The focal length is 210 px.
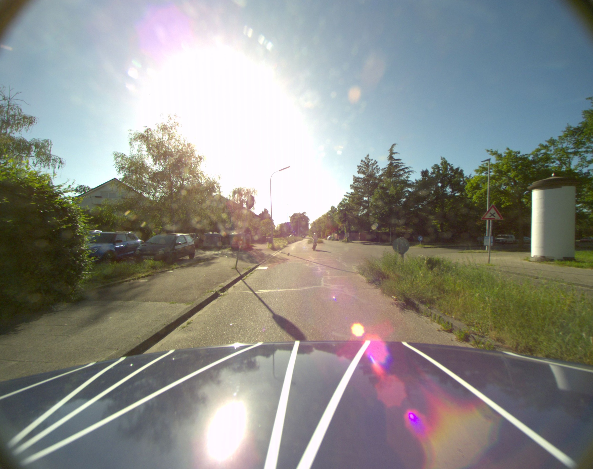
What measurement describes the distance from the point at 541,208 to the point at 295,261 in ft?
42.2

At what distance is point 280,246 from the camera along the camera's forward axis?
2278 centimetres

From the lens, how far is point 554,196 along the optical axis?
9.94 m

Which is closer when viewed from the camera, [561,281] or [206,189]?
[561,281]

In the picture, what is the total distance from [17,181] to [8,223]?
1.02 m

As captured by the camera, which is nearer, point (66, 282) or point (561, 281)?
point (66, 282)

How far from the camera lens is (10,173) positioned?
382 cm

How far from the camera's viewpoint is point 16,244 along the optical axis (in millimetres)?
3693

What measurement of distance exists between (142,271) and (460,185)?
150 feet

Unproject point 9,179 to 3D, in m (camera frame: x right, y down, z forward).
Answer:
(-5.69, -1.12, 4.11)

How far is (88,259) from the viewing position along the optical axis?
4.97m

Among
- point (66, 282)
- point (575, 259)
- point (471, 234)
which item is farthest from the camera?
point (471, 234)

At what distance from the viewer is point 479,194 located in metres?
21.4

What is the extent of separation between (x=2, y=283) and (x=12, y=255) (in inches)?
18.5

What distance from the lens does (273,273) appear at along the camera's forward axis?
925 centimetres

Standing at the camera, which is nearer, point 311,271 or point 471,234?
point 311,271

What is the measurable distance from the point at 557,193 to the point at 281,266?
13.7 meters

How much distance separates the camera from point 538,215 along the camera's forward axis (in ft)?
34.1

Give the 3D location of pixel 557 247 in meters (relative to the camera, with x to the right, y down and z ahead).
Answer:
(12.36, 0.49, 9.90)

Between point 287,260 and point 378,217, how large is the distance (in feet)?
83.4

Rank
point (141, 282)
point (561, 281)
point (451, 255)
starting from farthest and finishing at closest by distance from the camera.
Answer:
point (451, 255)
point (561, 281)
point (141, 282)

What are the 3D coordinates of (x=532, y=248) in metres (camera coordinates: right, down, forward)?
(12.10, 0.59, 10.73)

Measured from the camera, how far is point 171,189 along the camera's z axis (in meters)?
23.0
